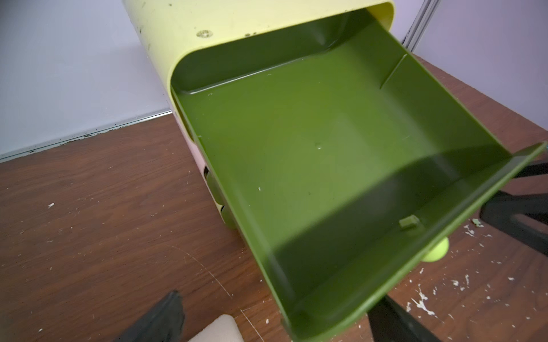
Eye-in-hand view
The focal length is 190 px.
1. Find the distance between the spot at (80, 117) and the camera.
Its depth is about 38.5 cm.
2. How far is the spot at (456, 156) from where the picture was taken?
Roughly 15.7 cm.
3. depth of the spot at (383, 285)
The camera is 7.8 cm from the spot at (383, 285).
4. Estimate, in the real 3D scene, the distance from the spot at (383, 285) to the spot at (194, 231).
About 27.0 cm.
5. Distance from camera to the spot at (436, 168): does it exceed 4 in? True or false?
true
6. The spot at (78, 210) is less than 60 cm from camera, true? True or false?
true
